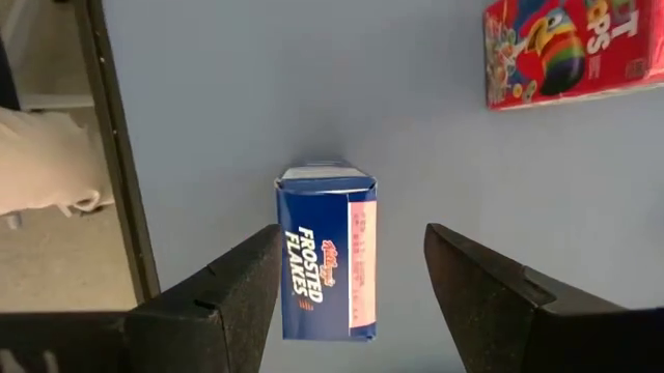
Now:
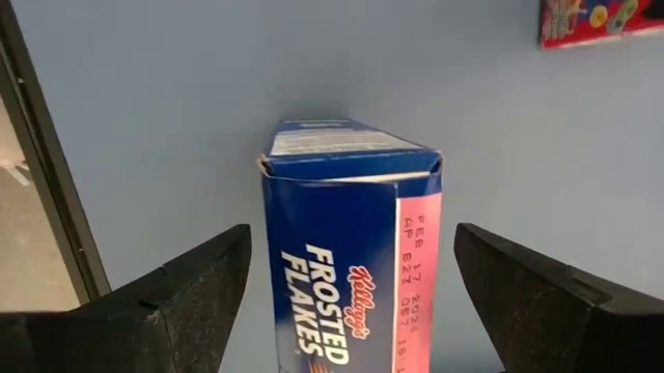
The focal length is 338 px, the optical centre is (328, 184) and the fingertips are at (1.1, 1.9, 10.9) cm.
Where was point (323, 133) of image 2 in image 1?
[319, 168]
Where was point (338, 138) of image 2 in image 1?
[326, 171]
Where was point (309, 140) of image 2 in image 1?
[308, 171]
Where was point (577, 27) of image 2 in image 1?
[506, 96]
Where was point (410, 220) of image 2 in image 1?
[356, 215]
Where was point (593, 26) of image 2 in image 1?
[515, 97]
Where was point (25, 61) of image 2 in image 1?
[120, 118]
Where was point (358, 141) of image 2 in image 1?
[335, 172]
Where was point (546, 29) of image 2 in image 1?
[490, 96]
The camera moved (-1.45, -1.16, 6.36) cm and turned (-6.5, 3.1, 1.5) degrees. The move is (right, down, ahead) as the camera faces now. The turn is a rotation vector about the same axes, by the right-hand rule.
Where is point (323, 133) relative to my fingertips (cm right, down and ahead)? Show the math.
In image 1: (319, 168)
Lens distortion: small
Without the rotation = (319, 168) rotated by (6.5, -3.1, -1.5) degrees = (299, 130)
Shift in x = 299 - 323 = -24 px
Pixels from centre = 299 - 328 = -29 px
Depth = (focal length * move right - pixels from centre * move ahead) / shift = (338 * (-1.45) - (-29) * 6.36) / (-24) = (-490.1 - (-184.44)) / (-24) = -305.66 / (-24) = 12.7 cm
Right of the camera = (x - centre x) * depth / focal length = (323 - 328) * 12.7 / 338 = -0.2 cm
Down from the camera = (y - centre y) * depth / focal length = (133 - 184) * 12.7 / 338 = -1.9 cm
From the fingertips = (right, down, depth) - fingertips = (-0.2, -1.9, 12.7) - (1.1, 1.9, 10.9) = (-1.3, -3.8, 1.8) cm
Would the fingertips close on that exact spot? no
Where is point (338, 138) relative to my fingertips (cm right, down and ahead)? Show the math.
In image 1: (326, 171)
Lens distortion: small
Without the rotation = (326, 171) rotated by (6.5, -3.1, -1.5) degrees = (307, 132)
Shift in x = 307 - 338 = -31 px
Pixels from centre = 307 - 328 = -21 px
Depth = (focal length * move right - pixels from centre * move ahead) / shift = (338 * (-1.45) - (-21) * 6.36) / (-31) = (-490.1 - (-133.56)) / (-31) = -356.54 / (-31) = 11.5 cm
Right of the camera = (x - centre x) * depth / focal length = (338 - 328) * 11.5 / 338 = 0.3 cm
Down from the camera = (y - centre y) * depth / focal length = (138 - 184) * 11.5 / 338 = -1.6 cm
From the fingertips = (right, down, depth) - fingertips = (0.3, -1.6, 11.5) - (1.1, 1.9, 10.9) = (-0.8, -3.5, 0.6) cm
Would the fingertips close on that exact spot? no
